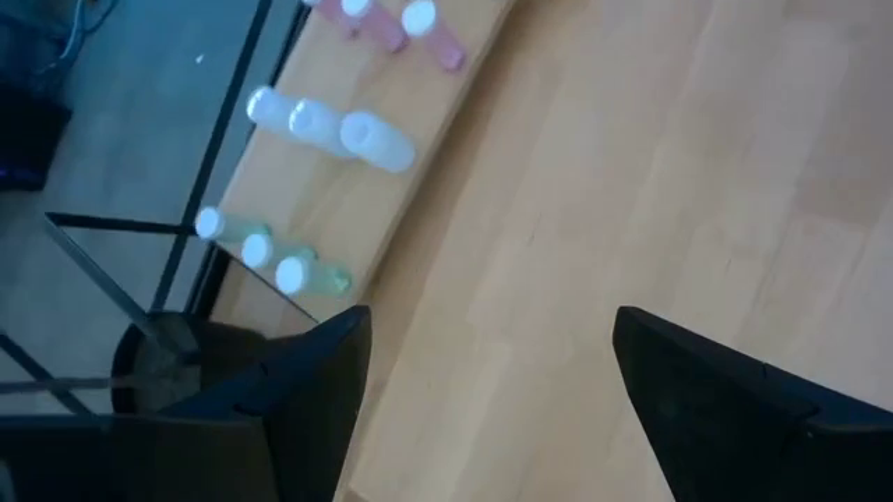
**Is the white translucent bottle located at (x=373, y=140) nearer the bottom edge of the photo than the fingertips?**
no

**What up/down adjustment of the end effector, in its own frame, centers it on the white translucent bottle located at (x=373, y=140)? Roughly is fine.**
up: 1 in

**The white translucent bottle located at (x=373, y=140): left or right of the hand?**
left

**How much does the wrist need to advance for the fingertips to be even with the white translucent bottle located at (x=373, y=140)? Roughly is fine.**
9 in

